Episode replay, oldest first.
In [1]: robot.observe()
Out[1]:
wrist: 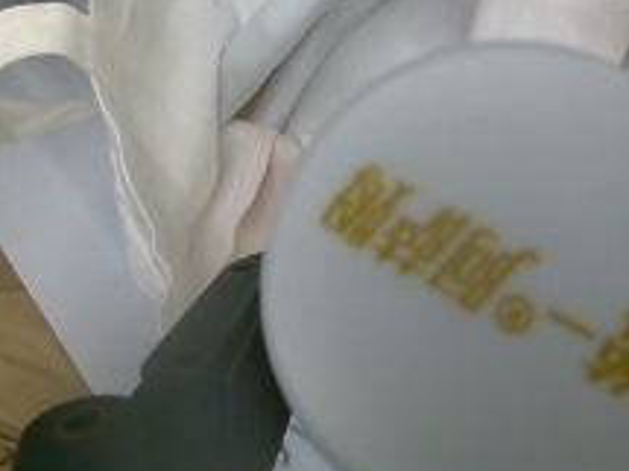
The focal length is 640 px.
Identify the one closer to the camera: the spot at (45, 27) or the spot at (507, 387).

It looks like the spot at (507, 387) is nearer.

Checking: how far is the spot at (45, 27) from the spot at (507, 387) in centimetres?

Just about 23.1 centimetres.

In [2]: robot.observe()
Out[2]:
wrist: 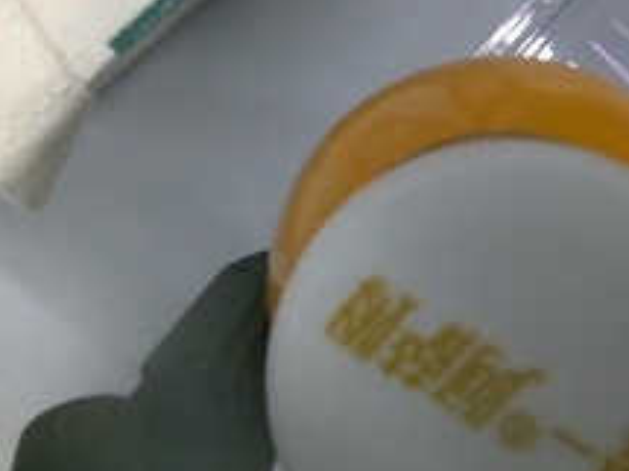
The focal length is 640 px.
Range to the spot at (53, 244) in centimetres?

I'd say 26.1 centimetres.

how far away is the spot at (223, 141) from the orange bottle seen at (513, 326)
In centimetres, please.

Close to 19.0 centimetres.

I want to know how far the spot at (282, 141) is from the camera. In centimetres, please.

It's roughly 23.3 centimetres from the lens.

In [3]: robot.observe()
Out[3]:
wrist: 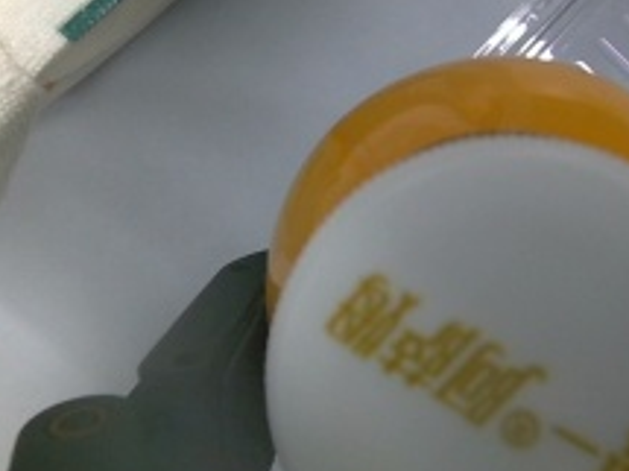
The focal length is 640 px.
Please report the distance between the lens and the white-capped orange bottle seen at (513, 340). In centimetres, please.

The camera is 6.1 centimetres from the white-capped orange bottle seen at (513, 340).

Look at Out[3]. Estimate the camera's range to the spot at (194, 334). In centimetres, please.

The depth is 8.3 centimetres.

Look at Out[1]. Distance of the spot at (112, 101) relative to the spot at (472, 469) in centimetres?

Close to 23.9 centimetres.

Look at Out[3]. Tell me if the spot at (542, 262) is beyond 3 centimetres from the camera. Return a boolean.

true

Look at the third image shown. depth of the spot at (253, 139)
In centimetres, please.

That's 22.0 centimetres.

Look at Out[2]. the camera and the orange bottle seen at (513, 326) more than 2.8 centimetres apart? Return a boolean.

true

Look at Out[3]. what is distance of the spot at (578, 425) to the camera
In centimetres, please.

That's 6.0 centimetres.

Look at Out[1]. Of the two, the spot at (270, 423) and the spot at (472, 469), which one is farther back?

Probably the spot at (270, 423).

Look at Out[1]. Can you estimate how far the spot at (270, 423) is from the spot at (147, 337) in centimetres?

Around 31.8 centimetres, point to point.

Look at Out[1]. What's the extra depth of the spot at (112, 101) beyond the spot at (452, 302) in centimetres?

The spot at (112, 101) is 20.3 centimetres farther back.

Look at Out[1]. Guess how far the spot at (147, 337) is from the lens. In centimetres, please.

I'd say 39.0 centimetres.

